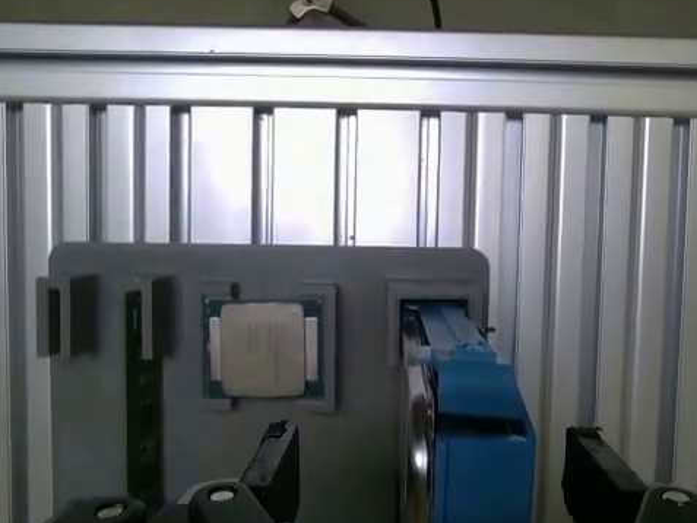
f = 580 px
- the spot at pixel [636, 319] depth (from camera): 27 cm.
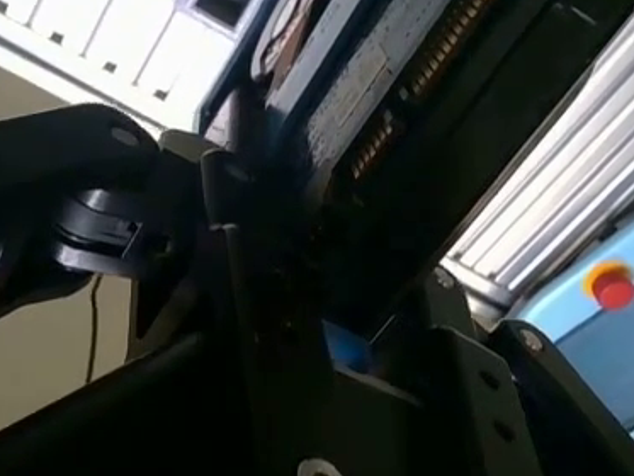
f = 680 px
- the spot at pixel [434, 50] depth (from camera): 10 cm.
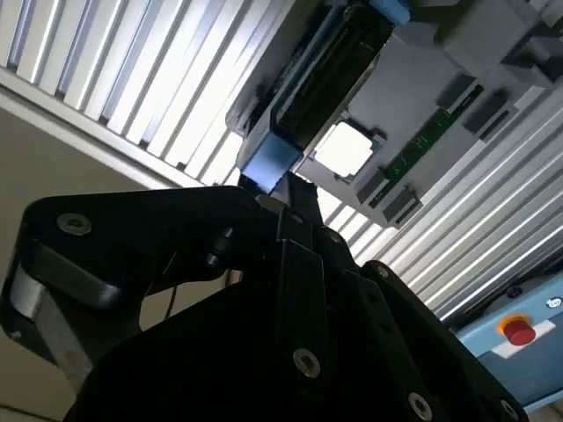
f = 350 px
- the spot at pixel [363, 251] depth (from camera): 39 cm.
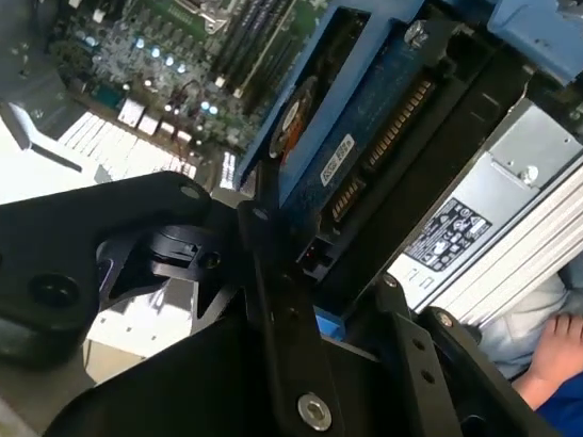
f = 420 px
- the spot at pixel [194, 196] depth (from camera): 11 cm.
